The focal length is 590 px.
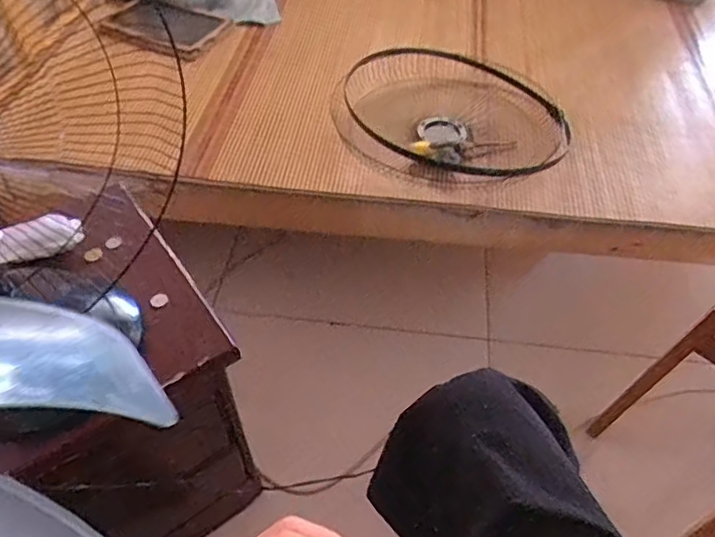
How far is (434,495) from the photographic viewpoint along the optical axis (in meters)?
0.61

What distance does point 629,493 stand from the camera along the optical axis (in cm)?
134.0

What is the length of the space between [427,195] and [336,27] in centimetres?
55.4

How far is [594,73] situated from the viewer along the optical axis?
1.13 metres

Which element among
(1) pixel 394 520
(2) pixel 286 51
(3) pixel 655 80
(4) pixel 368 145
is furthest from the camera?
(2) pixel 286 51

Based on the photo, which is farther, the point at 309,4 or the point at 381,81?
the point at 309,4

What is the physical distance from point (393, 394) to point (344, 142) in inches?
25.99

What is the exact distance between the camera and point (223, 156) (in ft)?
3.32

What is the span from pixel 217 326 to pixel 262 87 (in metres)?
0.63

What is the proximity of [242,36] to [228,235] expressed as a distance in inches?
16.97

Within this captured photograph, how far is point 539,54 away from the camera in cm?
118.4

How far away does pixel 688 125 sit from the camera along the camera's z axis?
1.00 m

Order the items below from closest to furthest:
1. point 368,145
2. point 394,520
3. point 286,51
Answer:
point 394,520
point 368,145
point 286,51

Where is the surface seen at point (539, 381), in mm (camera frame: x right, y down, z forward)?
(414, 257, 1339)

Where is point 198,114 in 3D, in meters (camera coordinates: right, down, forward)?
(-0.290, -0.282, 1.071)

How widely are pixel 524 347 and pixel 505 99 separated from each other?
1.782 ft

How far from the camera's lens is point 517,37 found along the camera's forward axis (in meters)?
1.23

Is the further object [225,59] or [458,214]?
[225,59]

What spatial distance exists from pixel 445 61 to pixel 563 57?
24.1 cm

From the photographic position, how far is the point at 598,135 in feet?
3.34

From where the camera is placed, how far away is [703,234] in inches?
34.30

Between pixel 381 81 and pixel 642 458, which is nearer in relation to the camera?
pixel 381 81

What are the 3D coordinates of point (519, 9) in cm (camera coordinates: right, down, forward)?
(35.6, -56.9, 129.0)
